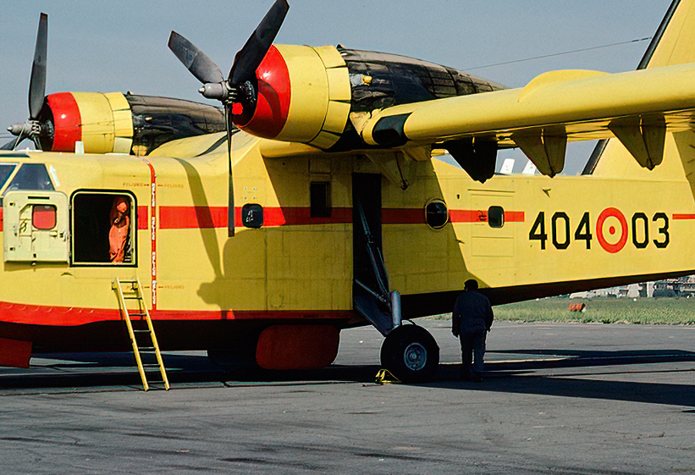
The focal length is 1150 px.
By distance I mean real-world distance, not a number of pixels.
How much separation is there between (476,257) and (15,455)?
40.2ft

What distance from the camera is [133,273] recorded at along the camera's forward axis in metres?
19.5

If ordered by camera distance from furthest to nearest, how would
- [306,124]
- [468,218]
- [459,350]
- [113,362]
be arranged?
1. [459,350]
2. [113,362]
3. [468,218]
4. [306,124]

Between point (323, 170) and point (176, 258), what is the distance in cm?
308

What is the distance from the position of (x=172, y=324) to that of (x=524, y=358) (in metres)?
10.1

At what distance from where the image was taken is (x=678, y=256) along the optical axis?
2344cm

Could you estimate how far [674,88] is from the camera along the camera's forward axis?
14.9 m

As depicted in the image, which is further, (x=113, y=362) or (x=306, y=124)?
(x=113, y=362)

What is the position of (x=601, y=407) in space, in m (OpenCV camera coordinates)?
(3.35, 2.25, 15.20)

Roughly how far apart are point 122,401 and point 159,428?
11.4 ft

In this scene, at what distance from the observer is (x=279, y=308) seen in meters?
20.4

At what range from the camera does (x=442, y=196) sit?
71.3ft

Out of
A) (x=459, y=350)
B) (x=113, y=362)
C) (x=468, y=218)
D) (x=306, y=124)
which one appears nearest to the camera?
(x=306, y=124)

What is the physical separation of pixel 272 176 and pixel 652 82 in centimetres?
759

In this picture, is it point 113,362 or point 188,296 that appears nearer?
point 188,296

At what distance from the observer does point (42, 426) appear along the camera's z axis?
13667 mm

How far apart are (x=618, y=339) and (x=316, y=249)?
18075mm

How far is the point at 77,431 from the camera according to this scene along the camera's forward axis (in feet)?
43.2

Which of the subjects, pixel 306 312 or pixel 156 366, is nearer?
pixel 306 312

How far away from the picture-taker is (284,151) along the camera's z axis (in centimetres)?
2008

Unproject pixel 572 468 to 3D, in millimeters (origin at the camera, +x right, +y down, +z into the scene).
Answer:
(2011, 2061, 10301)

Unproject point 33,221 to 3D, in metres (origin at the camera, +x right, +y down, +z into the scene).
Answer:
(-5.05, -0.27, 18.87)

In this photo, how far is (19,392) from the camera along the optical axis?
18535 millimetres
